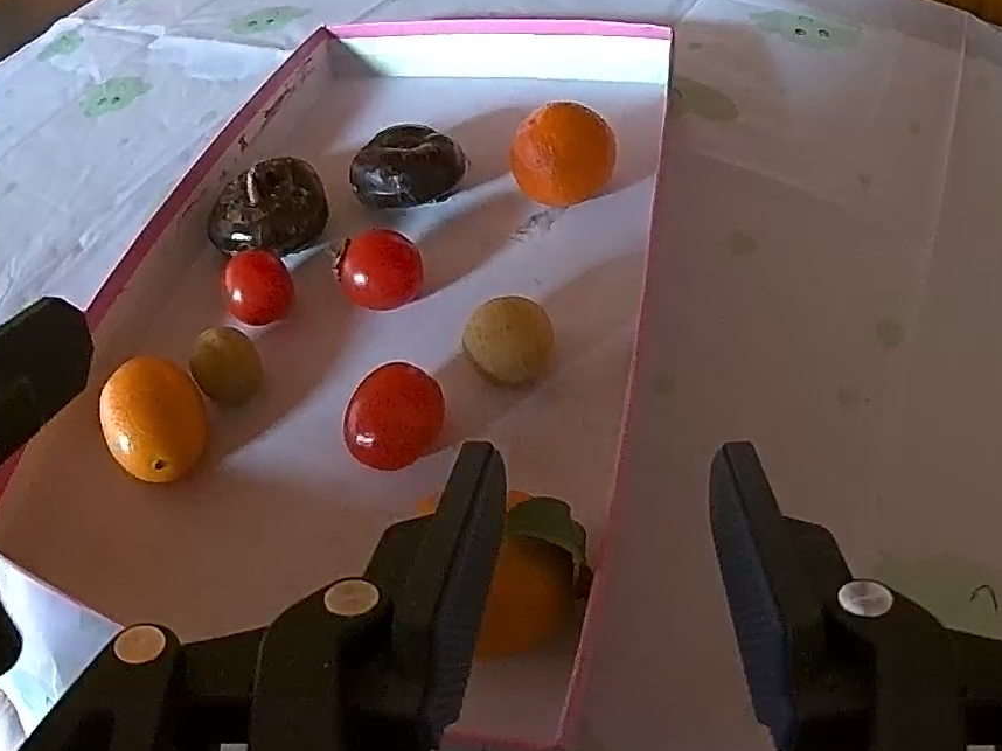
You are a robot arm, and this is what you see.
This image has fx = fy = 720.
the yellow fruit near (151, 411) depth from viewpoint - 17 cm
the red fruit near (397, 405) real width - 3 cm
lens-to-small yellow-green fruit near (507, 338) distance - 20 cm
